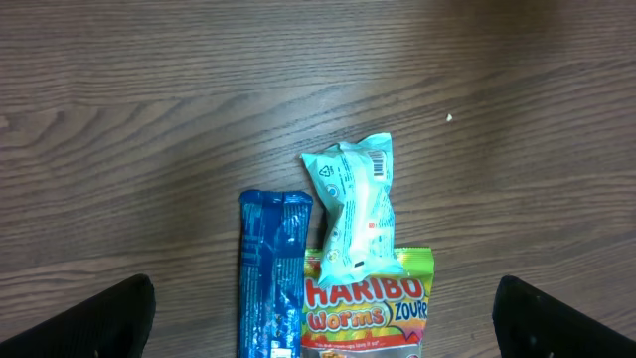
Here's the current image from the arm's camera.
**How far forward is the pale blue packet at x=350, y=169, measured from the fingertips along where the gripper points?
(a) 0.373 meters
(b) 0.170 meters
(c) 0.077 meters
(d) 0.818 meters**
(b)

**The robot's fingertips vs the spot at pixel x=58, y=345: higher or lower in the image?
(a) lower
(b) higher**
(b)

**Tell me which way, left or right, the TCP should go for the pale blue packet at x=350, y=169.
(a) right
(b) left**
(a)

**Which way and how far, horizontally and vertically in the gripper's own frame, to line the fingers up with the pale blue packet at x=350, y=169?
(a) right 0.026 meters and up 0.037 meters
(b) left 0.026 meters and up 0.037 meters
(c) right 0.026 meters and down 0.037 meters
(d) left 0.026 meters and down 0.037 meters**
(c)

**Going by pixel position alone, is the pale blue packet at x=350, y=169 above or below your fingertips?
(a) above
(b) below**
(a)

